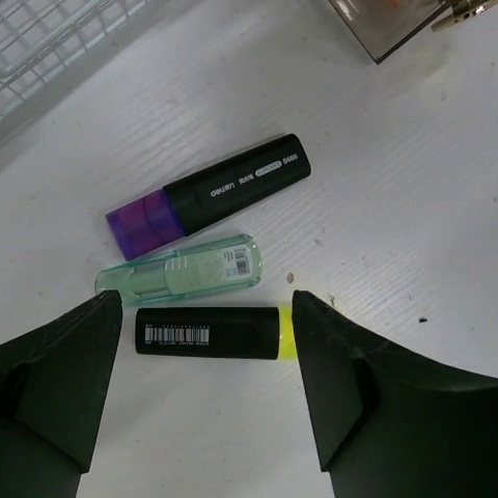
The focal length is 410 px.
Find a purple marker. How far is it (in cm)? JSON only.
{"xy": [197, 201], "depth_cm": 19.9}
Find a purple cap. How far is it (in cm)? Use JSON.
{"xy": [144, 225], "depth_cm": 19.8}
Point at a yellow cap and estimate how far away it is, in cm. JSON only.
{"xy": [284, 348], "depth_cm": 20.9}
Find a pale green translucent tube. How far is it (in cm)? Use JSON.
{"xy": [224, 265], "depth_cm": 20.4}
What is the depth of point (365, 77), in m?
0.216
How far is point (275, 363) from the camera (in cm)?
22.3
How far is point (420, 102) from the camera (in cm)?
21.9
